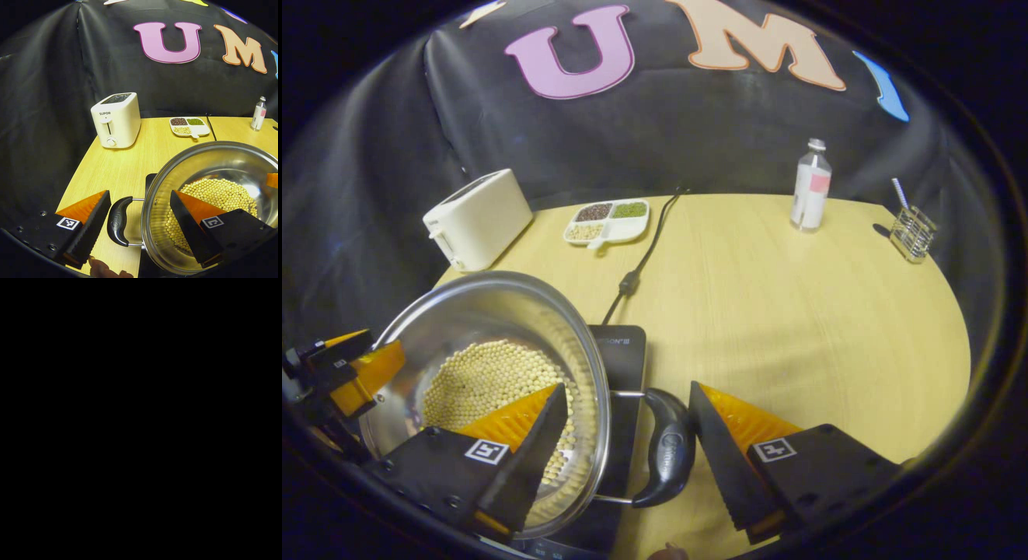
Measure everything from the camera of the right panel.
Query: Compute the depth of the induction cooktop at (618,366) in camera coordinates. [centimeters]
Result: roughly 20.9 cm
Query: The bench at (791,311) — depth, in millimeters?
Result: roughly 288 mm
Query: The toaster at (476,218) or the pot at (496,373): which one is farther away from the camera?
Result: the toaster
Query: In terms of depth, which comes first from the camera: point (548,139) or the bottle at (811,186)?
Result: the bottle at (811,186)
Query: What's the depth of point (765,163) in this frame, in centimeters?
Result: roughly 48.1 cm
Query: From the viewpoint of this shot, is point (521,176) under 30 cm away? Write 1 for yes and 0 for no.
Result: 0
